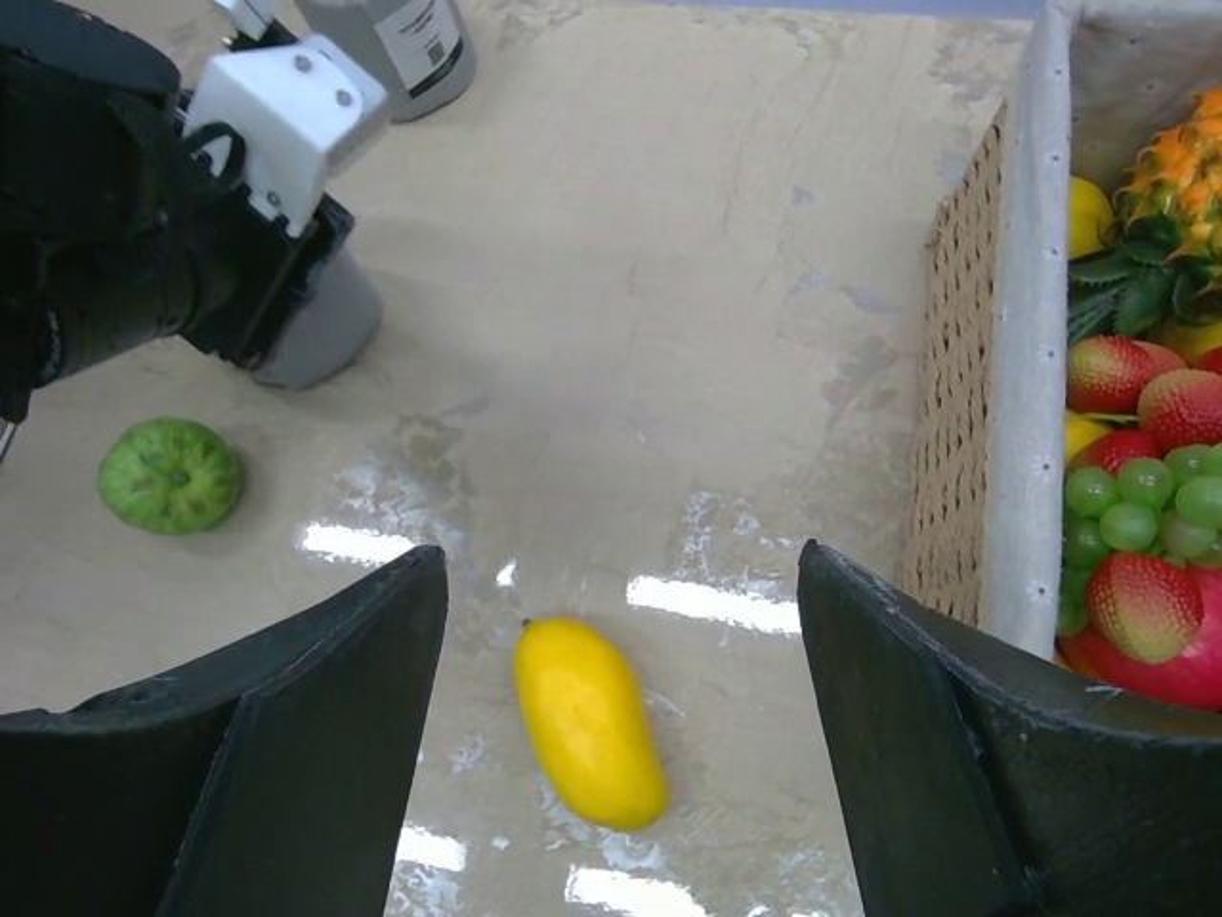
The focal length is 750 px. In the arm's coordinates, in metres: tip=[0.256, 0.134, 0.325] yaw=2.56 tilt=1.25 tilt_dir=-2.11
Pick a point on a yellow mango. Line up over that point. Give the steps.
Yellow mango: pixel (579, 688)
Spot straight below the gripper: (682, 695)
Gap right in the picture: about -0.052 m
Gap up in the picture: about -0.001 m
Picture right, in the arm's axes = (cos(yaw), sin(yaw)) = (cos(2.56), sin(2.56)) = (-0.836, 0.549)
Picture up, in the arm's axes = (-sin(yaw), cos(yaw)) = (-0.549, -0.836)
Move = gap right * picture right + gap up * picture up = -0.052 * (-0.836, 0.549) + (-0.001) * (-0.549, -0.836) = (0.044, -0.028) m
New position = tip + move = (0.256, 0.134) + (0.044, -0.028) = (0.300, 0.106) m
Length of the move = sqrt(0.044^2 + (-0.028)^2) = 0.052 m
Lined up already (within 0.02 m)? 0.052 >= 0.02, so no
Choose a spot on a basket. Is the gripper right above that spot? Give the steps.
Basket: pixel (1114, 71)
Spot straight below the gripper: (682, 695)
Gap right in the picture: about 0.227 m
Gap up in the picture: about 0.280 m
Picture right, in the arm's axes = (cos(yaw), sin(yaw)) = (cos(2.56), sin(2.56)) = (-0.836, 0.549)
Picture up, in the arm's axes = (-sin(yaw), cos(yaw)) = (-0.549, -0.836)
Move = gap right * picture right + gap up * picture up = 0.227 * (-0.836, 0.549) + 0.280 * (-0.549, -0.836) = (-0.343, -0.109) m
New position = tip + move = (0.256, 0.134) + (-0.343, -0.109) = (-0.087, 0.025) m
Length of the move = sqrt((-0.343)^2 + (-0.109)^2) = 0.360 m
Lined up (within 0.02 m)? 0.360 >= 0.02, so no
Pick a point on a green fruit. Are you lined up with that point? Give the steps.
Green fruit: pixel (172, 476)
Spot straight below the gripper: (682, 695)
Gap right in the picture: about -0.300 m
Gap up in the picture: about 0.121 m
Picture right, in the arm's axes = (cos(yaw), sin(yaw)) = (cos(2.56), sin(2.56)) = (-0.836, 0.549)
Picture up, in the arm's axes = (-sin(yaw), cos(yaw)) = (-0.549, -0.836)
Move = gap right * picture right + gap up * picture up = -0.300 * (-0.836, 0.549) + 0.121 * (-0.549, -0.836) = (0.184, -0.266) m
New position = tip + move = (0.256, 0.134) + (0.184, -0.266) = (0.440, -0.132) m
Length of the move = sqrt(0.184^2 + (-0.266)^2) = 0.323 m
Lined up (within 0.02 m)? 0.323 >= 0.02, so no
